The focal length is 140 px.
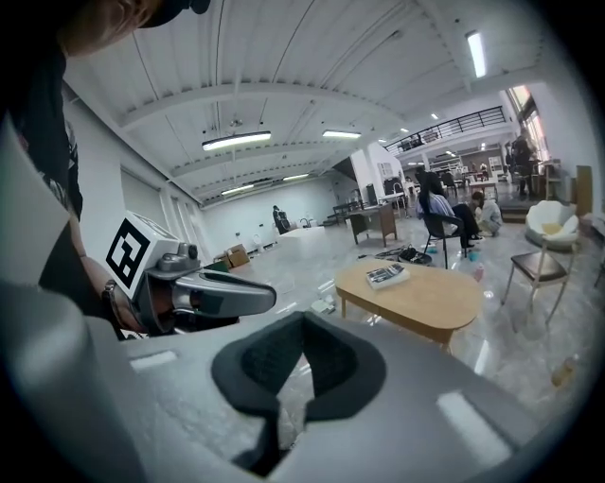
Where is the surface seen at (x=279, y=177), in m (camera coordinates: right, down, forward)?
(-0.845, -2.388, 5.000)

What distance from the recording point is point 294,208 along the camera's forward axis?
5.291 metres

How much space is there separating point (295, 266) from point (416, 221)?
3.335m

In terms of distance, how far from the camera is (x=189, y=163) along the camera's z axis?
246.3 centimetres

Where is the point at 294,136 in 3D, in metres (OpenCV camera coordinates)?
(-0.194, -2.610, 3.076)

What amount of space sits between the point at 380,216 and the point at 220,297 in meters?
2.708

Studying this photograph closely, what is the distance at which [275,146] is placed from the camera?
326.1cm

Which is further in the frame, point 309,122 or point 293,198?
point 293,198

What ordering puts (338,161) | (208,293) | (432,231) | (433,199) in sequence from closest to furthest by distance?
(208,293), (433,199), (432,231), (338,161)

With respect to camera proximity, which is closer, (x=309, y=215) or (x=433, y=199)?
(x=433, y=199)

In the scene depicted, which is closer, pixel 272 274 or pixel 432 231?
pixel 432 231

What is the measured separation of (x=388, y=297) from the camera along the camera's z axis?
2.388ft

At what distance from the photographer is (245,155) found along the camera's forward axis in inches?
118.64

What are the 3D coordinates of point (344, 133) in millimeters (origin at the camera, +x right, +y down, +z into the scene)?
(970, -2532, 2807)

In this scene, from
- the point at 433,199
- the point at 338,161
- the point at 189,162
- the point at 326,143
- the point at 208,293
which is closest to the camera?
the point at 208,293

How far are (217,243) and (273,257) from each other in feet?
7.389

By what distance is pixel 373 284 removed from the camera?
33.48 inches

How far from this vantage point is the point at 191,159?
2.376 m

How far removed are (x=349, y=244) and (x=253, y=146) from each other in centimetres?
333.4

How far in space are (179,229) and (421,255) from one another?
14.122 feet

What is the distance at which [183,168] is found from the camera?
7.938ft

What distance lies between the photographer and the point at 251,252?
17.068 ft

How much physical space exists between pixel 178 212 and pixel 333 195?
5.277 m
